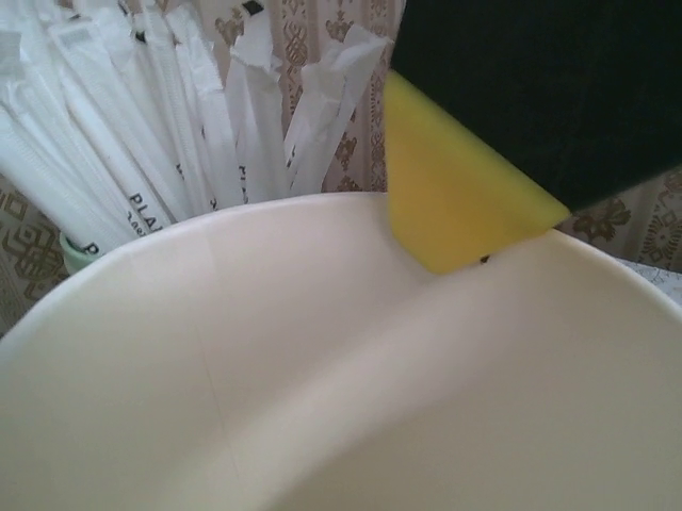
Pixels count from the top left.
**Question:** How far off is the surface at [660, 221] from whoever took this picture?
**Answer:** 47.2 centimeters

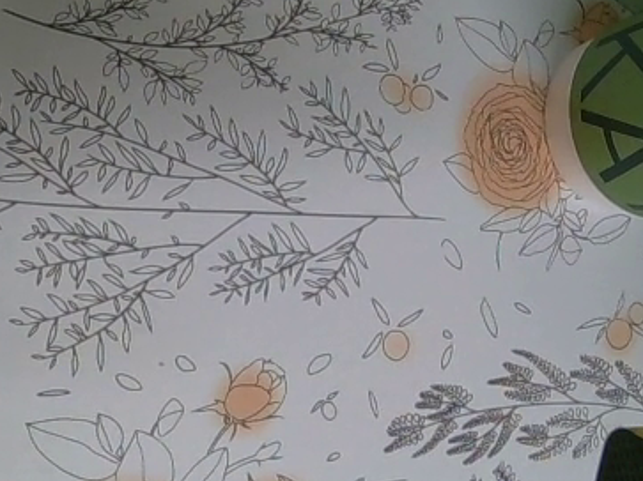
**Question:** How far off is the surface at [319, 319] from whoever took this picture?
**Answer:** 20.2 centimeters

